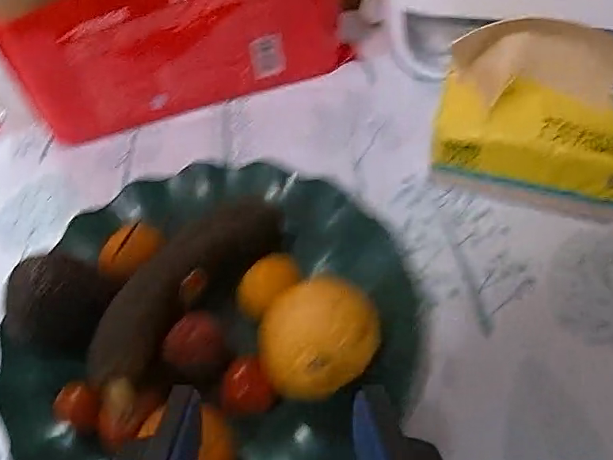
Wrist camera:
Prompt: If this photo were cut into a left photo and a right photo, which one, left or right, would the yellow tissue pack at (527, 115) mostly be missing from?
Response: left

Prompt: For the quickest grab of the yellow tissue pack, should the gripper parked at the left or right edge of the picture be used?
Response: right

